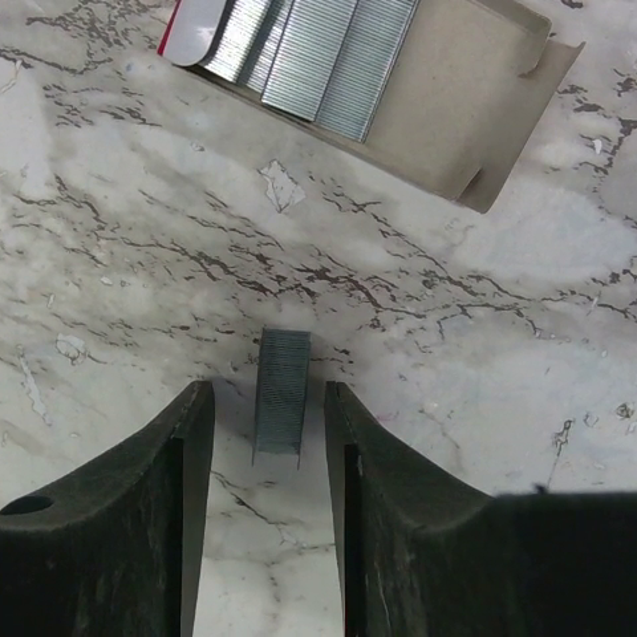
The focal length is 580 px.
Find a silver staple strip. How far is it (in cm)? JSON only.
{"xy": [381, 43], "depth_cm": 12.1}
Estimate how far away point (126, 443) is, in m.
0.101
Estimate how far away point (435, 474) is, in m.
0.086
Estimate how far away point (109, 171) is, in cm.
13.5
